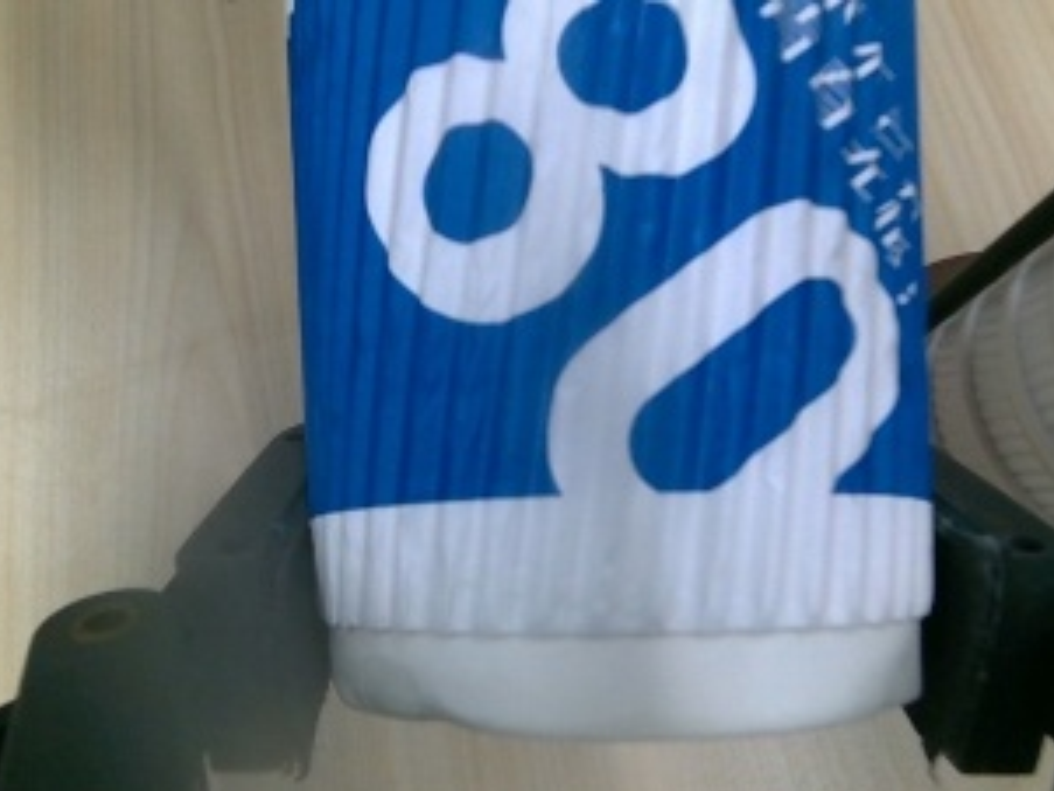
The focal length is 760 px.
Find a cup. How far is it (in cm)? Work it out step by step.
Pixel: (611, 253)
Opposite edges: (305, 376), (918, 354)
Span in the image = √((918 - 305)² + (376 - 354)²) = 613 px
Actual span ≈ 5.5 cm
Distance from the camera = focal length × actual span / span in the image = 760 × 5.5 / 613 = 6.8 cm
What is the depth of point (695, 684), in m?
0.06
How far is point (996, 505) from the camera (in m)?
0.08
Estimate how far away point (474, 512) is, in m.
0.07
